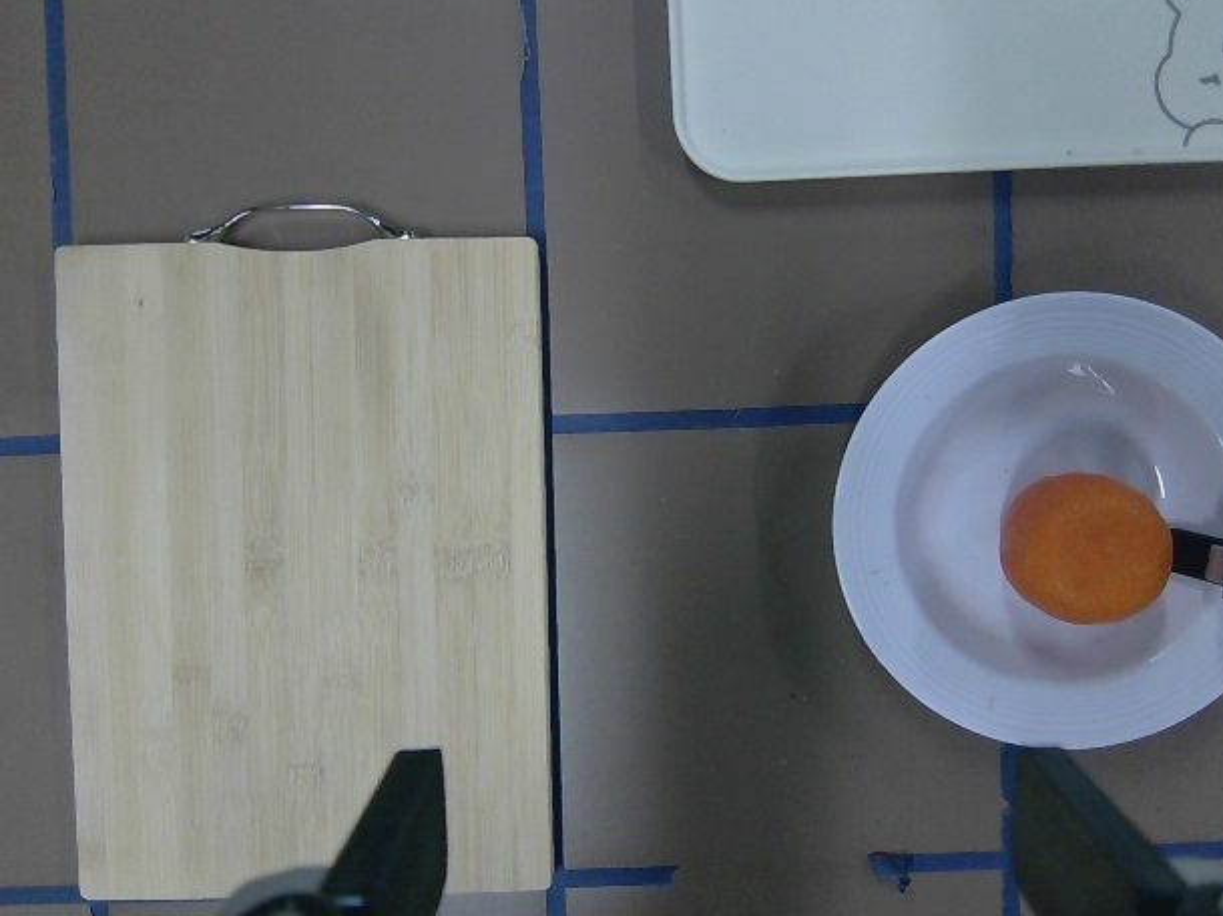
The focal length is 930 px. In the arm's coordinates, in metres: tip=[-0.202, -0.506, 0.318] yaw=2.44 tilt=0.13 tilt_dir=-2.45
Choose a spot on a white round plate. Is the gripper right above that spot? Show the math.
White round plate: pixel (1055, 382)
Spot straight below the gripper: (664, 555)
Offset right in the image ≈ 0.199 m
Offset up in the image ≈ 0.084 m
Image right, in the arm's axes = (cos(yaw), sin(yaw)) = (cos(2.44), sin(2.44)) = (-0.764, 0.645)
Image up, in the arm's axes = (-sin(yaw), cos(yaw)) = (-0.645, -0.764)
Move = offset right × image right + offset up × image up = 0.199 × (-0.764, 0.645) + 0.084 × (-0.645, -0.764) = (-0.206, 0.064) m
New position = tip + move = (-0.202, -0.506) + (-0.206, 0.064) = (-0.408, -0.442) m
Length of the move = √((-0.206)² + 0.064²) = 0.216 m
Lined up (within 0.02 m)? 0.216 ≥ 0.02, so no
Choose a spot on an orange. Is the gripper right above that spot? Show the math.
Orange: pixel (1087, 545)
Spot straight below the gripper: (664, 555)
Offset right in the image ≈ 0.187 m
Offset up in the image ≈ 0.007 m
Image right, in the arm's axes = (cos(yaw), sin(yaw)) = (cos(2.44), sin(2.44)) = (-0.764, 0.645)
Image up, in the arm's axes = (-sin(yaw), cos(yaw)) = (-0.645, -0.764)
Move = offset right × image right + offset up × image up = 0.187 × (-0.764, 0.645) + 0.007 × (-0.645, -0.764) = (-0.147, 0.115) m
New position = tip + move = (-0.202, -0.506) + (-0.147, 0.115) = (-0.349, -0.391) m
Length of the move = √((-0.147)² + 0.115²) = 0.187 m
Lined up (within 0.02 m)? 0.187 ≥ 0.02, so no
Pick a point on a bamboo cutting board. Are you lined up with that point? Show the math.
Bamboo cutting board: pixel (306, 432)
Spot straight below the gripper: (664, 555)
Offset right in the image ≈ -0.180 m
Offset up in the image ≈ 0.068 m
Image right, in the arm's axes = (cos(yaw), sin(yaw)) = (cos(2.44), sin(2.44)) = (-0.764, 0.645)
Image up, in the arm's axes = (-sin(yaw), cos(yaw)) = (-0.645, -0.764)
Move = offset right × image right + offset up × image up = -0.180 × (-0.764, 0.645) + 0.068 × (-0.645, -0.764) = (0.094, -0.168) m
New position = tip + move = (-0.202, -0.506) + (0.094, -0.168) = (-0.108, -0.674) m
Length of the move = √(0.094² + (-0.168)²) = 0.193 m
Lined up (within 0.02 m)? 0.193 ≥ 0.02, so no
